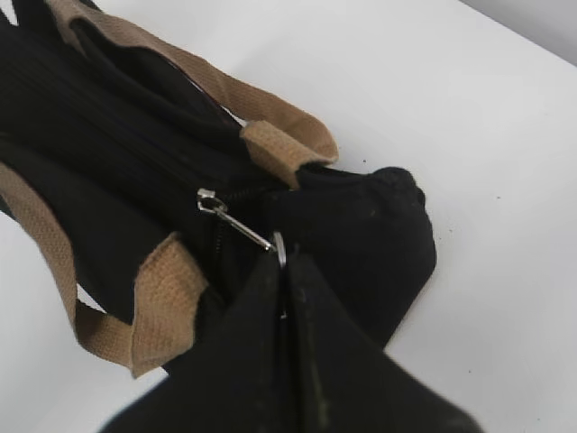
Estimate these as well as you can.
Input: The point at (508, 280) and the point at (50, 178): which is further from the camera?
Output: point at (508, 280)
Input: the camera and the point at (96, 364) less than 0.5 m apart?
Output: yes
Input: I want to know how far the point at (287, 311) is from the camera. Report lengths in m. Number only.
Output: 0.103
